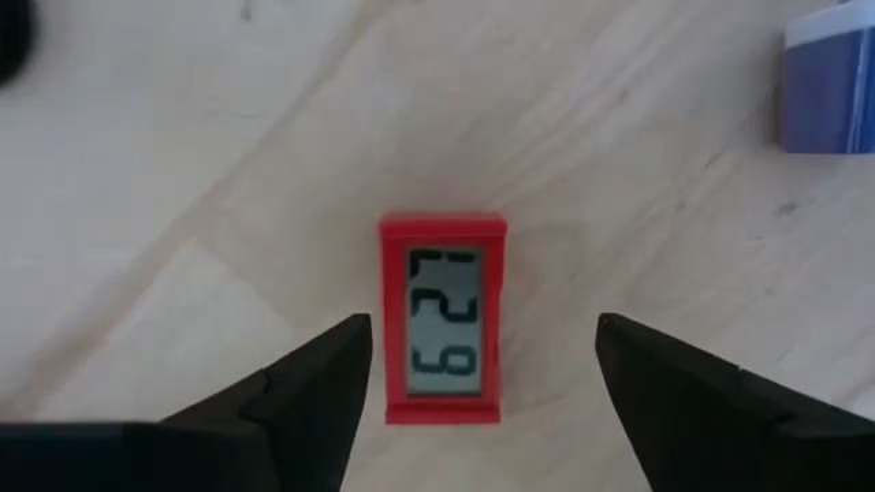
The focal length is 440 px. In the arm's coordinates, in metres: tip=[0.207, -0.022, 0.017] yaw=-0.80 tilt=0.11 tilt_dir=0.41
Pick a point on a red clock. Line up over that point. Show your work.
Red clock: pixel (440, 317)
Where the gripper would land: (476, 308)
Error right in the image ≈ -0.009 m
Error up in the image ≈ -0.002 m
Image right, in the arm's axes = (cos(yaw), sin(yaw)) = (cos(-0.80), sin(-0.80)) = (0.697, -0.717)
Image up, in the arm's axes = (-sin(yaw), cos(yaw)) = (0.717, 0.697)
Move = error right × image right + error up × image up = -0.009 × (0.697, -0.717) + (-0.002) × (0.717, 0.697) = (-0.008, 0.005) m
New position = tip + move = (0.207, -0.022) + (-0.008, 0.005) = (0.199, -0.017) m
Distance to move = √((-0.008)² + 0.005²) = 0.009 m
Lined up to begin with (within 0.02 m)? 0.009 < 0.02, so yes
